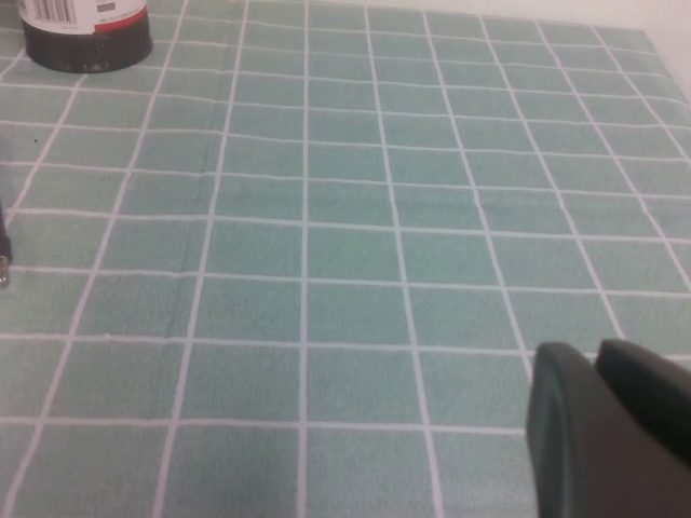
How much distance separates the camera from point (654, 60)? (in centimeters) 53.3 cm
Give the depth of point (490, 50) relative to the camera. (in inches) 20.6 in
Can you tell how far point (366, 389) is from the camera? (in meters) 0.271 m
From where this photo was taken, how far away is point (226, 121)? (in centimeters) 41.3 cm
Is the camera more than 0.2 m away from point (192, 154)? Yes
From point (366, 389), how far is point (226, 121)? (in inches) 8.6 in
